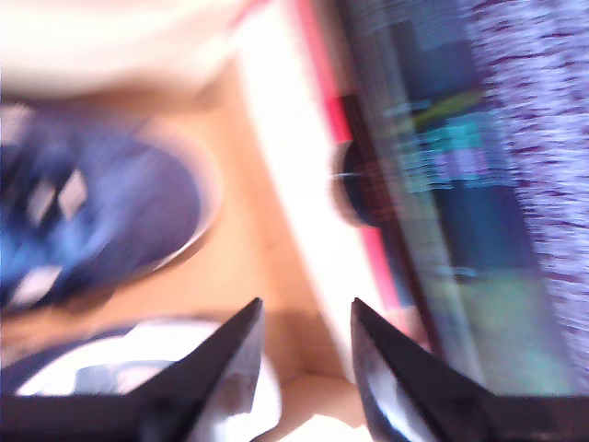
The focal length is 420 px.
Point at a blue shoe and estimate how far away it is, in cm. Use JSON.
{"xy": [103, 206], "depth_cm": 19.8}
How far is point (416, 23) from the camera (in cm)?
18.7
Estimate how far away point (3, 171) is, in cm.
17.0
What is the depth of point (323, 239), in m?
0.22
